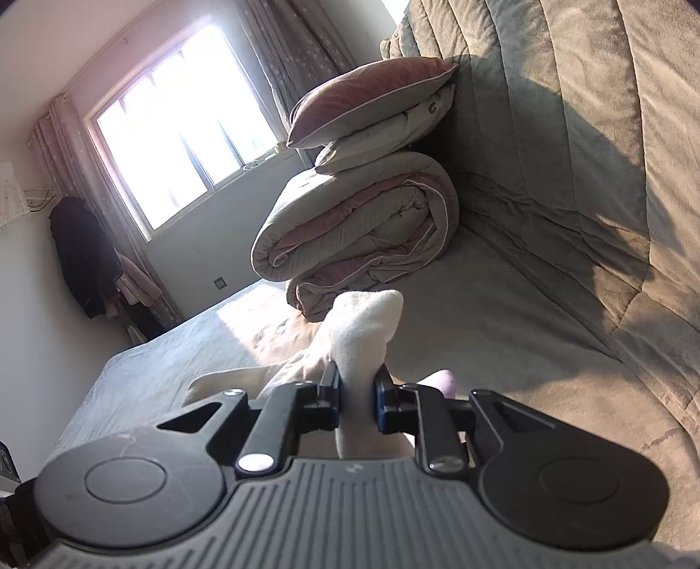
Would you say point [285, 172] or point [385, 216] is farther from the camera?
point [285, 172]
Would you say point [245, 166] or point [486, 26] is farther from the camera?
point [245, 166]
Depth reading at point [97, 117] (m)? No need to be exact. Just the number.
1.8
Give me the depth of point [199, 162]. Answer in m. No need to be exact. Just the number.
2.2
depth from camera for point [97, 237]
Answer in m. No need to be exact. Just the number.
1.9
Report the point-to-point distance between point [97, 237] and point [385, 216]. Answer in m. No need to be exact. Just the number.
2.4
